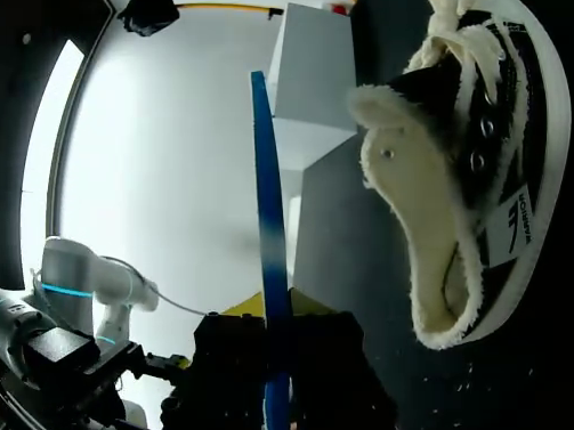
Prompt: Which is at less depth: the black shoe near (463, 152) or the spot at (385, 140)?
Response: the black shoe near (463, 152)

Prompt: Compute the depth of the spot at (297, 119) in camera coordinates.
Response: 0.357 metres

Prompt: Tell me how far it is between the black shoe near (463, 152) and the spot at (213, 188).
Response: 1.462 metres

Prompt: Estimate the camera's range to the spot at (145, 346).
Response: 1.326 metres

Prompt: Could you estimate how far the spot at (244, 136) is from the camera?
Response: 1.467 metres

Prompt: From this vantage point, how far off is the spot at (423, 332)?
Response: 0.133 metres

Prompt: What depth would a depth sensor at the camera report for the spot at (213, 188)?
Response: 1.433 metres

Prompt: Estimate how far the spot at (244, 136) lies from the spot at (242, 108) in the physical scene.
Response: 0.196 metres

